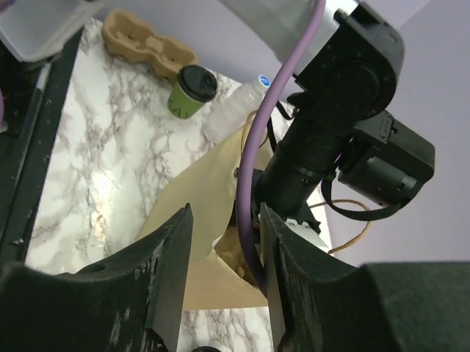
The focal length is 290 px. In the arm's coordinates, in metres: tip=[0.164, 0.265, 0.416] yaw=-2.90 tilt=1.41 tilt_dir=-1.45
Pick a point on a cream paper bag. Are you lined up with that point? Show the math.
Cream paper bag: at (206, 186)
Spot straight below the gripper: (83, 295)
Gap right in the picture ≈ 0.085 m
Gap up in the picture ≈ 0.117 m
Picture right, in the arm's axes = (cos(yaw), sin(yaw)) = (cos(-2.90), sin(-2.90)) = (-0.971, -0.239)
Picture up, in the arm's axes = (-sin(yaw), cos(yaw)) = (0.239, -0.971)
Move = gap right × picture right + gap up × picture up = 0.085 × (-0.971, -0.239) + 0.117 × (0.239, -0.971) = (-0.055, -0.134) m
Target = tip + move = (0.164, 0.265) + (-0.055, -0.134) = (0.109, 0.131) m
Length of the move = √((-0.055)² + (-0.134)²) = 0.145 m
Lined up (within 0.02 m)? 0.145 ≥ 0.02, so no
